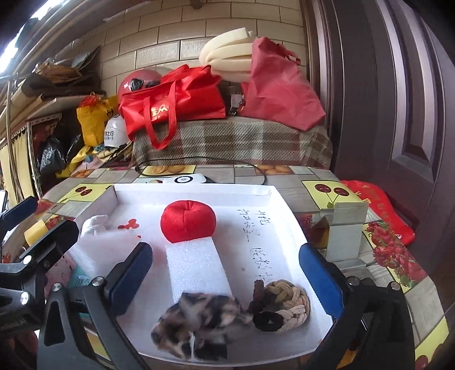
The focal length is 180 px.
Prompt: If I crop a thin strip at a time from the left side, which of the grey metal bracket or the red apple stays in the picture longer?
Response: the grey metal bracket

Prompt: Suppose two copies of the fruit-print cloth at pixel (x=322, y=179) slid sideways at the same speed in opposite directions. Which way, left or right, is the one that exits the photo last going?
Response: left

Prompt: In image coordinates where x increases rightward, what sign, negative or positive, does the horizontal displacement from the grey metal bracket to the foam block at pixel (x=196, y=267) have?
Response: negative

